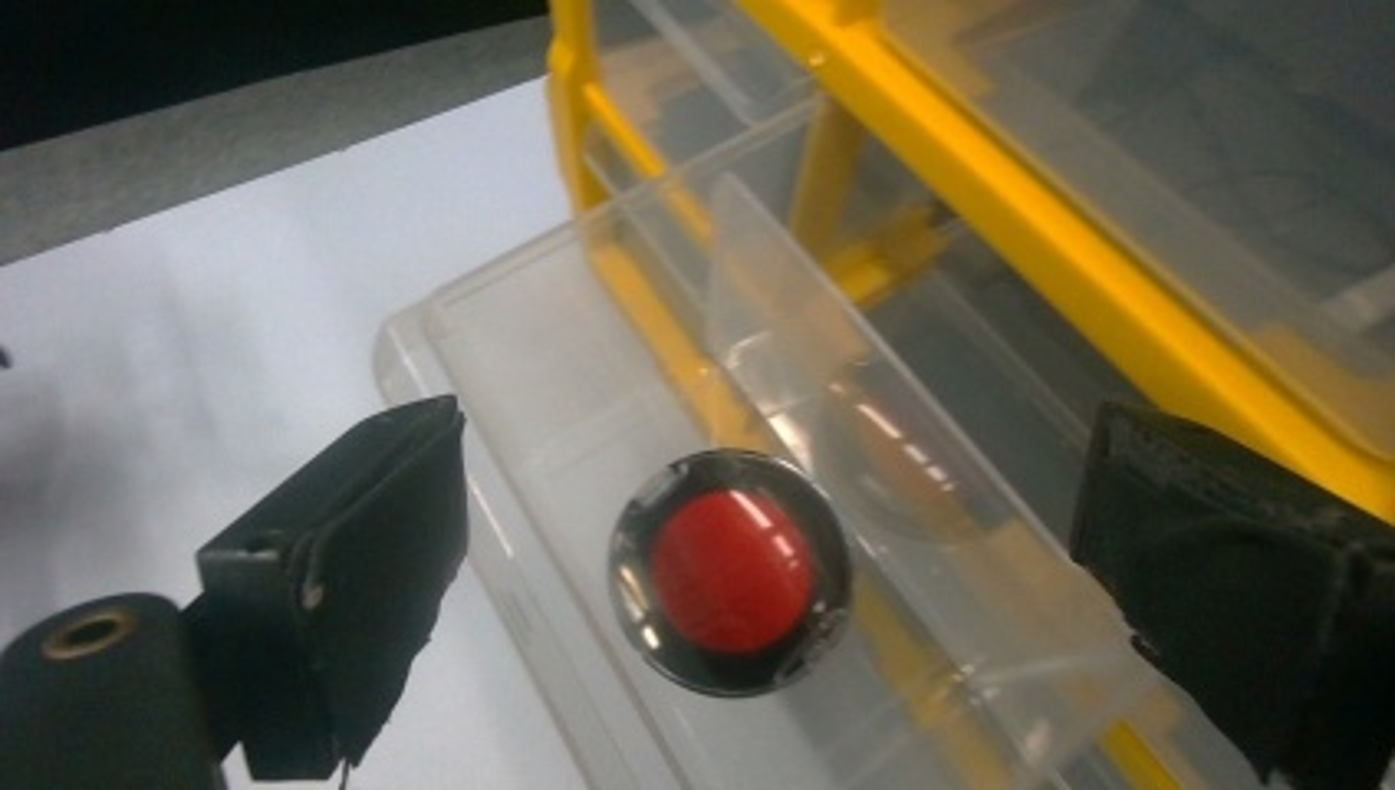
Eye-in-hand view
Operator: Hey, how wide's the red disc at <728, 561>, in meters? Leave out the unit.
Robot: 0.039
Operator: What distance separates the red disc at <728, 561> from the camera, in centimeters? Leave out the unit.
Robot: 17.9
